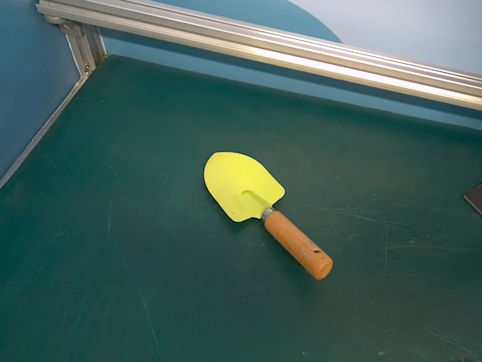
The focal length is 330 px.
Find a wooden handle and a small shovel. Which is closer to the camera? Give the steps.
Wooden handle: at (297, 243), depth ≈ 31.1 cm
Small shovel: at (245, 190), depth ≈ 36.5 cm
Comparison: 31.1 < 36.5
Closer to the camera: wooden handle
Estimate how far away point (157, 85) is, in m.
0.46
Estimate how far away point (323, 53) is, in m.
0.41
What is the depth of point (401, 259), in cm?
34.7
